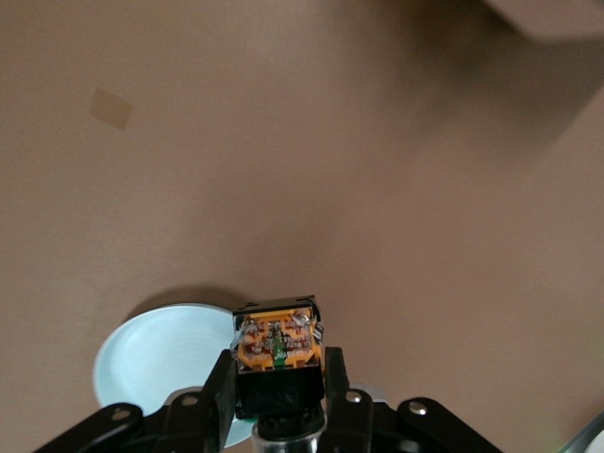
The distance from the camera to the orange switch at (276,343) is 15.8 cm.
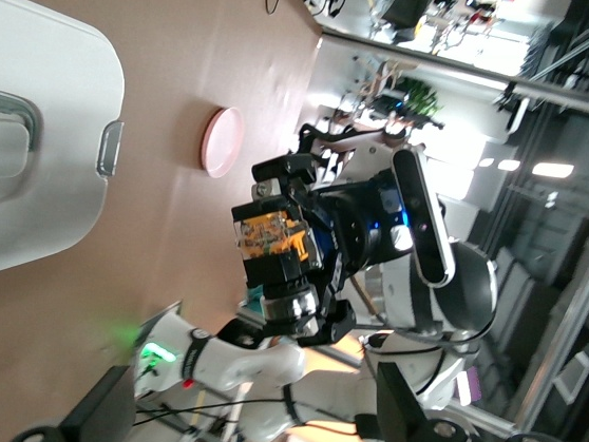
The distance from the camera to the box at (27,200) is 38.6 cm.
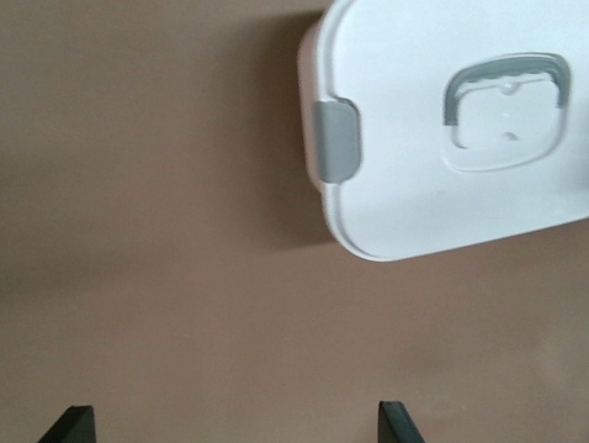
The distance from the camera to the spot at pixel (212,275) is 55.8 cm.
